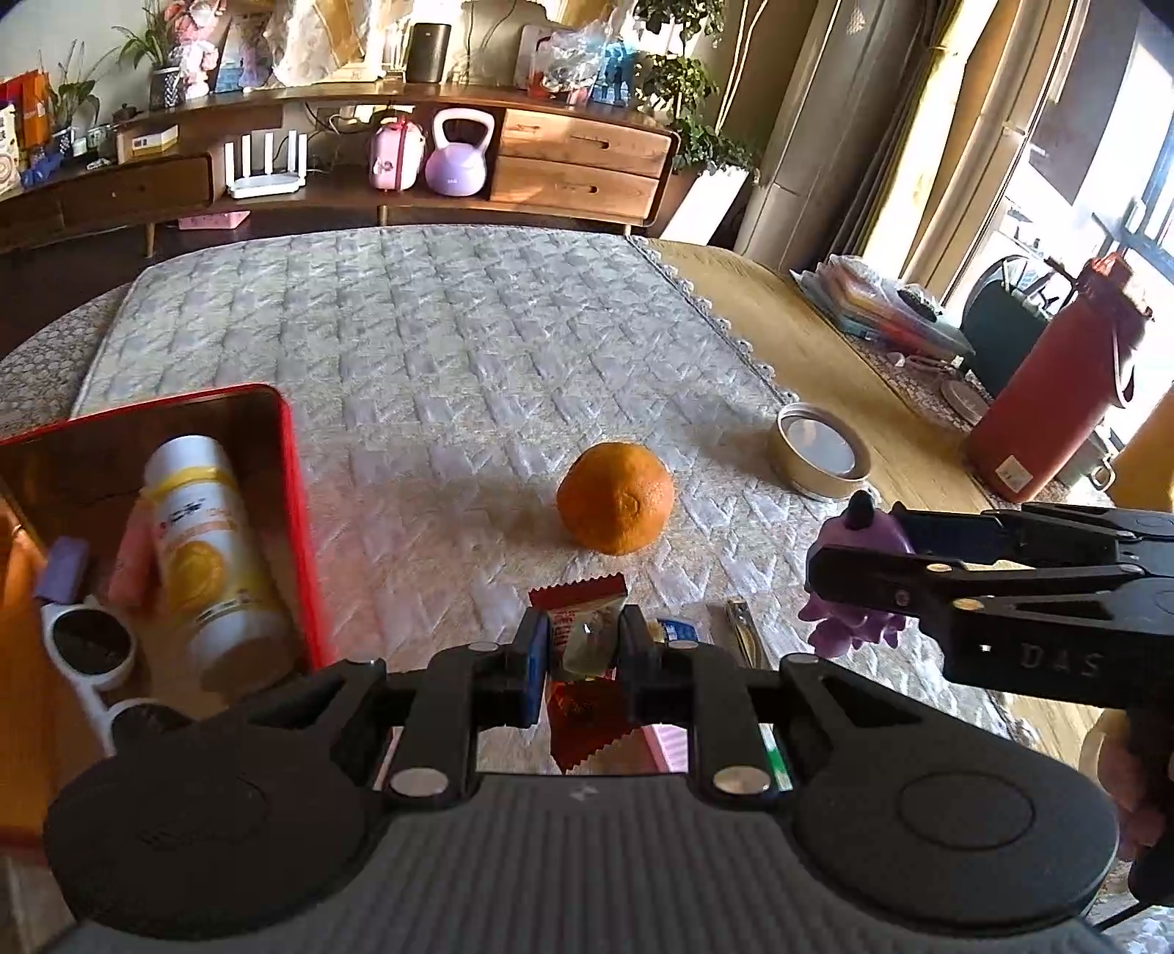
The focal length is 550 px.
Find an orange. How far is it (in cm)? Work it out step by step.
Location: (613, 501)
Edges: (590, 548), (642, 446)
Size in the image = sqrt((642 - 590)^2 + (548 - 446)^2) = 114 px
True size: about 5.2 cm
Distance = focal length * true size / size in the image = 550 * 5.2 / 114 = 25.1 cm
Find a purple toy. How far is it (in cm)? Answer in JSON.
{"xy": [858, 525], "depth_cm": 16.5}
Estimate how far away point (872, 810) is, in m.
0.05
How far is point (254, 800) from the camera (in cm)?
5.0
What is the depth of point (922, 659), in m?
0.26
